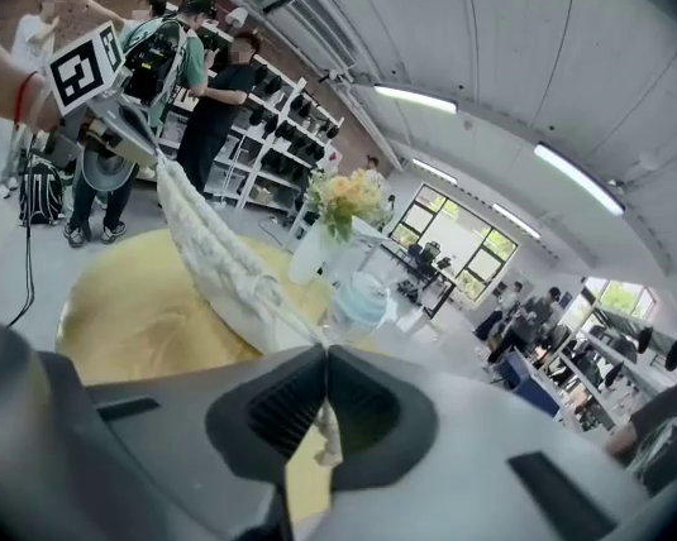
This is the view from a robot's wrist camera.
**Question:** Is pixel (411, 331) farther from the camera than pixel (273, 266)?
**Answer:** Yes

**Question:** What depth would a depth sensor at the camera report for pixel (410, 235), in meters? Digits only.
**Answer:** 4.93

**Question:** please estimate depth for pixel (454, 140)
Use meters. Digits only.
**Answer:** 2.77

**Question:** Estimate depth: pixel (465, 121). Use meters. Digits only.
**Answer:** 2.08

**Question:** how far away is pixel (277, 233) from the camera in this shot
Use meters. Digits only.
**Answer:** 2.65

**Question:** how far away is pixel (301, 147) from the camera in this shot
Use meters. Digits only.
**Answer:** 2.53

